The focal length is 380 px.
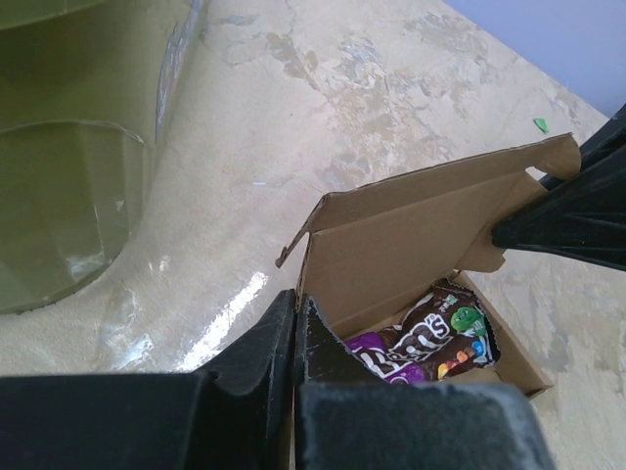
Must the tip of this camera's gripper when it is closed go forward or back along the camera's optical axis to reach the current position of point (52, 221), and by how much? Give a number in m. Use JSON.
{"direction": "back", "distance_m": 0.029}

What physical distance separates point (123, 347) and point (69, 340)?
0.078 feet

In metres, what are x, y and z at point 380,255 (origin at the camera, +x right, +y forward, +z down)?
(0.026, 0.162, 0.007)

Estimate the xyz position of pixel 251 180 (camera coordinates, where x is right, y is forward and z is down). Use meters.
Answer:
(-0.045, 0.256, -0.039)

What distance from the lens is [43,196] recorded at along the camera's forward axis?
4.24 inches

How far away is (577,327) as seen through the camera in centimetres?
29.2

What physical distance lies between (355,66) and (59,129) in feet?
1.039

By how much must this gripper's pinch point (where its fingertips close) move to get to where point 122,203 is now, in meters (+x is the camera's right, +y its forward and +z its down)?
(-0.070, 0.002, -0.038)

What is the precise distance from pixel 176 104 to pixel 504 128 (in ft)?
1.055

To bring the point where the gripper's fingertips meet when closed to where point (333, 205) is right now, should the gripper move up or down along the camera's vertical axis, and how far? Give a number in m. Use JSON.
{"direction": "up", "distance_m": 0.034}

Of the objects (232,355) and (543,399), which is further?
(543,399)

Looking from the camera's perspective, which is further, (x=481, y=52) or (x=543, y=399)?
(x=481, y=52)

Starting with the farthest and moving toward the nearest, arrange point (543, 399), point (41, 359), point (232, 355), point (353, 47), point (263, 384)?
point (353, 47)
point (543, 399)
point (41, 359)
point (232, 355)
point (263, 384)

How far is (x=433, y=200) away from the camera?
0.151 meters

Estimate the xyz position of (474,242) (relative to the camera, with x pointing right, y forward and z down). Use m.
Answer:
(0.086, 0.211, 0.002)

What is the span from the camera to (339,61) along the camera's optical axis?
356 millimetres

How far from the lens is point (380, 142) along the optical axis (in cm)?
31.9

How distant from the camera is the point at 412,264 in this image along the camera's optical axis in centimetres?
19.0

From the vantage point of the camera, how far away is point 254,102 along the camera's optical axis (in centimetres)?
29.3

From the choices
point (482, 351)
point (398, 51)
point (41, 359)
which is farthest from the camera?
point (398, 51)

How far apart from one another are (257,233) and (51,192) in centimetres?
13.6

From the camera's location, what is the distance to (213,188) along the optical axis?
24.4cm

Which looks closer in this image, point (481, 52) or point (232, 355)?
point (232, 355)

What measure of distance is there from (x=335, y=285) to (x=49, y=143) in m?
0.109

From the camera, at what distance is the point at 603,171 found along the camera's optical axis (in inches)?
6.35

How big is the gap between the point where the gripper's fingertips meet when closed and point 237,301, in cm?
7.6

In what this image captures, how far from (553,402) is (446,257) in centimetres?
13.9
